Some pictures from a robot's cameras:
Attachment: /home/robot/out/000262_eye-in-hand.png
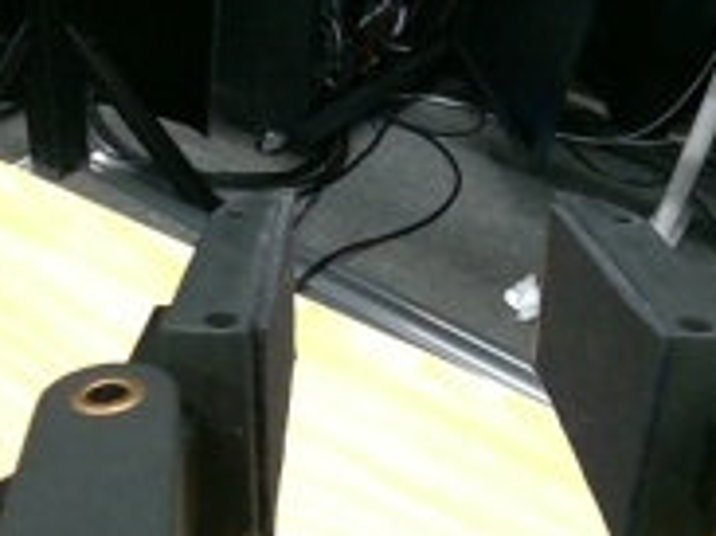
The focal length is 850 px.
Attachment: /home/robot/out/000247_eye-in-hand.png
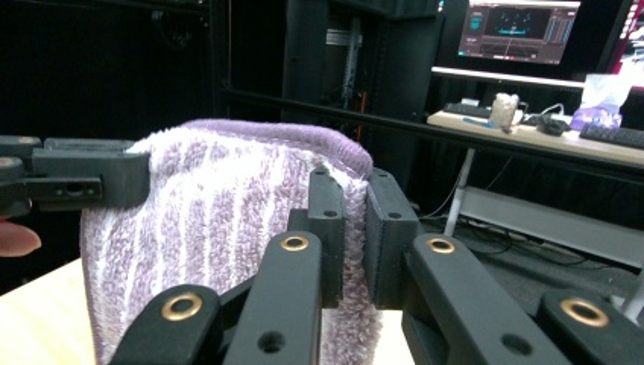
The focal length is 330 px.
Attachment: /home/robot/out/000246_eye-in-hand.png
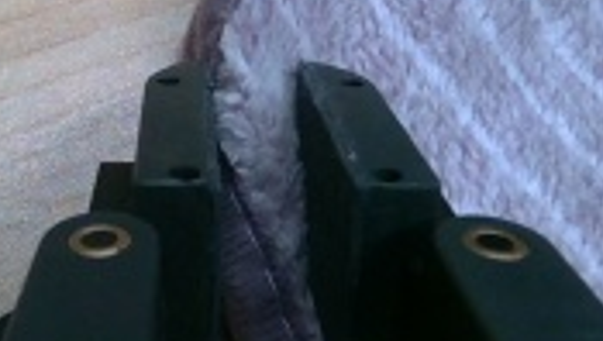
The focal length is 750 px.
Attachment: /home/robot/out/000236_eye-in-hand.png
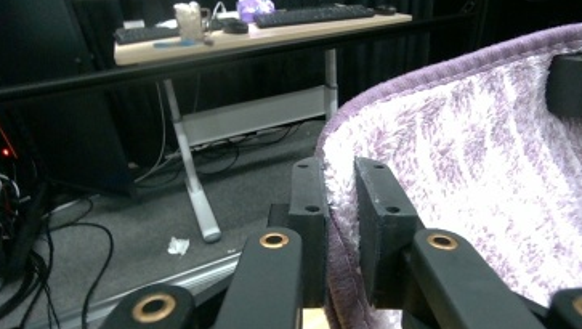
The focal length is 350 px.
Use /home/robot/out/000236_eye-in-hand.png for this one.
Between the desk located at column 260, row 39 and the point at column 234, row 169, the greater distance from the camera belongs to the point at column 234, row 169.
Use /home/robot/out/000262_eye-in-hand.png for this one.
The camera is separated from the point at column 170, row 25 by 1.37 metres.
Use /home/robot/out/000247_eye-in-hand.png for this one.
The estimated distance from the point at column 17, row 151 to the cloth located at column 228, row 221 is 0.10 metres.
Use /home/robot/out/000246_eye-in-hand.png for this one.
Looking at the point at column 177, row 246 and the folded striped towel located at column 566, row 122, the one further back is the folded striped towel located at column 566, row 122.
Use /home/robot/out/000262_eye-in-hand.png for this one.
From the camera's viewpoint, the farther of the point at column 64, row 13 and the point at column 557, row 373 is the point at column 64, row 13.
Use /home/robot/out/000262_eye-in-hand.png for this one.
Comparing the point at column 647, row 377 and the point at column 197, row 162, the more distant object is the point at column 197, row 162.
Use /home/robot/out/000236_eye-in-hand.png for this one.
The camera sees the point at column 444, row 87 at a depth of 0.13 metres.
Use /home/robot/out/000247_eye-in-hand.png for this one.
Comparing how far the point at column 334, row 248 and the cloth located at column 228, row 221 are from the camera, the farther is the cloth located at column 228, row 221.
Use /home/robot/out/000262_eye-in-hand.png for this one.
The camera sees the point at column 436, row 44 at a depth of 1.99 metres.
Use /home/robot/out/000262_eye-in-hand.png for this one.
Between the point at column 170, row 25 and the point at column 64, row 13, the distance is 0.19 metres.
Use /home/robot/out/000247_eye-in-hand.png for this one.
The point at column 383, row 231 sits 0.08 metres from the camera.
